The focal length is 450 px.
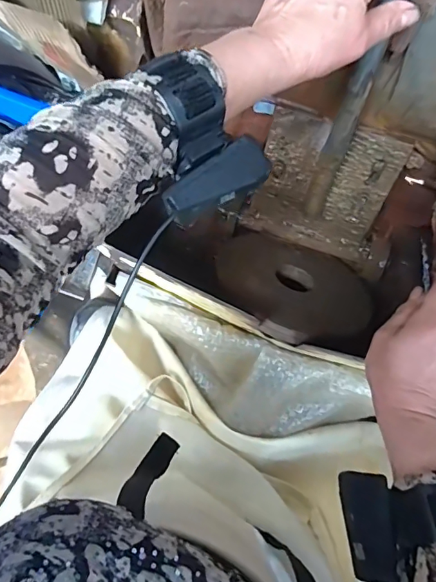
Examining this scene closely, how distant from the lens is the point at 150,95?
0.823 feet

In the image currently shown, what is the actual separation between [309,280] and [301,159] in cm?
14.8

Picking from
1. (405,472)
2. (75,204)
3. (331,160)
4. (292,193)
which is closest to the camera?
(75,204)

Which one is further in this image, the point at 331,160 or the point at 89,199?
the point at 331,160

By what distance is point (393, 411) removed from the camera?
376 millimetres

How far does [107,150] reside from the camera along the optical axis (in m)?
0.23

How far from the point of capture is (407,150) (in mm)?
476

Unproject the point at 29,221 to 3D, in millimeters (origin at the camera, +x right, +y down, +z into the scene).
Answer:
(-95, -35, 219)

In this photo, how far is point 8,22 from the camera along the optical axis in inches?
17.38

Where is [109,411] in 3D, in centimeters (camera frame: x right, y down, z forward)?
(-13.6, 14.9, 55.8)

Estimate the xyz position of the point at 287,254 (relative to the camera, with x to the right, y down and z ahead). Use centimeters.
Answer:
(9.2, -5.0, 60.0)

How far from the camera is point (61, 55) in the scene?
0.48 meters

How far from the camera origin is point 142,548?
22.5 cm

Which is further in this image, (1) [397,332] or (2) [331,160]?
(2) [331,160]

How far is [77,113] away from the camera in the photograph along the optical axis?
0.766 ft

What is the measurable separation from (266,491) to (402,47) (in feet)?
1.56

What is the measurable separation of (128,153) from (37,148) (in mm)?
48

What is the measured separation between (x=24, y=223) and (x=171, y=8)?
0.31 m

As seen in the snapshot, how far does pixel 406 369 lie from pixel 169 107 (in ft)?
0.91

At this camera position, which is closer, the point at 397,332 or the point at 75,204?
the point at 75,204

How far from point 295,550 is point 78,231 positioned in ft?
1.39

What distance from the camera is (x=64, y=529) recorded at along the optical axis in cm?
22.3

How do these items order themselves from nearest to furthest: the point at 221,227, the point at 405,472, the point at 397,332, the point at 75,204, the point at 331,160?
the point at 75,204 < the point at 405,472 < the point at 397,332 < the point at 331,160 < the point at 221,227
